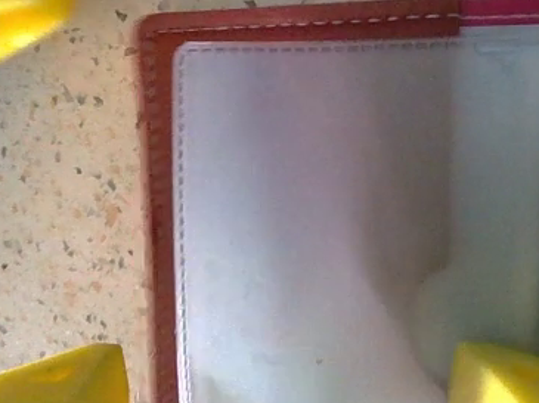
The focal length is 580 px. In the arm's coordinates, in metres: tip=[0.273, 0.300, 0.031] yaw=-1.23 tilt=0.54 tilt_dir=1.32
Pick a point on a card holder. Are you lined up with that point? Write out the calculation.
Card holder: at (306, 239)
Spot straight below the gripper: (327, 327)
Error right in the picture ≈ -0.004 m
Error up in the picture ≈ 0.017 m
Picture right, in the arm's axes = (cos(yaw), sin(yaw)) = (cos(-1.23), sin(-1.23)) = (0.334, -0.942)
Picture up, in the arm's axes = (-sin(yaw), cos(yaw)) = (0.942, 0.334)
Move = error right * picture right + error up * picture up = -0.004 * (0.334, -0.942) + 0.017 * (0.942, 0.334) = (0.015, 0.009) m
Target = tip + move = (0.273, 0.300) + (0.015, 0.009) = (0.288, 0.309) m
Distance to move = sqrt(0.015^2 + 0.009^2) = 0.017 m
Lined up (within 0.02 m)? 0.017 < 0.02, so yes
